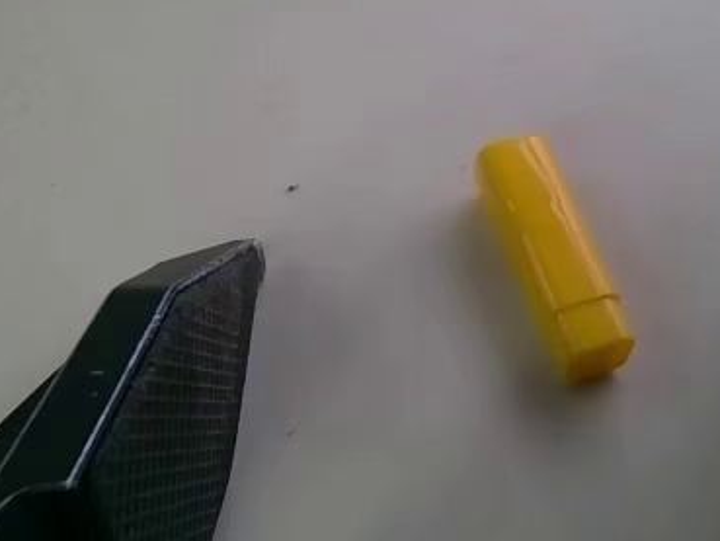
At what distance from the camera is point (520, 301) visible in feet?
0.343

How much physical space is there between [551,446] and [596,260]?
24 mm

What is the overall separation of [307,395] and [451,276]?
0.026 m

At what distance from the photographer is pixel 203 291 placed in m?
0.083

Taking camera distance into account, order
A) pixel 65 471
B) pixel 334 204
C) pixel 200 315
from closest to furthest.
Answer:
pixel 65 471, pixel 200 315, pixel 334 204

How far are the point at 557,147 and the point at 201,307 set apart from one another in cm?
6.1

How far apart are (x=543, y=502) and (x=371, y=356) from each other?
2.8cm

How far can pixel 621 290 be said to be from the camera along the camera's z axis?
103 millimetres

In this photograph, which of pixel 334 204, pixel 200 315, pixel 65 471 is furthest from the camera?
pixel 334 204

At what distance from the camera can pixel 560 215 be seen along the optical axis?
0.323 ft

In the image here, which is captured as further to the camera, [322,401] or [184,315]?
[322,401]

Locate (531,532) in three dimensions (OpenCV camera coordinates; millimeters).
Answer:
(20, 30, 90)

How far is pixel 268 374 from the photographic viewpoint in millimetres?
102

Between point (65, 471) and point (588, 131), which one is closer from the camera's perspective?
point (65, 471)

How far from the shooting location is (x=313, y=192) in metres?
0.116

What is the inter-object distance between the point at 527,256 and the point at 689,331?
2.4cm

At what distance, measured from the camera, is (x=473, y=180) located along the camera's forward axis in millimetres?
114

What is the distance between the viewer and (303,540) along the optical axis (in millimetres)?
90

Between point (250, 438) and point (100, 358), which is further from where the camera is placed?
point (250, 438)

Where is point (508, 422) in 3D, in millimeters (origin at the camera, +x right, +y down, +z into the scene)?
(19, 19, 96)

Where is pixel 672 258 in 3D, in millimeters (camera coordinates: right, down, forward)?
(44, -2, 104)

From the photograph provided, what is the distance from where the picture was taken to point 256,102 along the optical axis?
12.6 centimetres
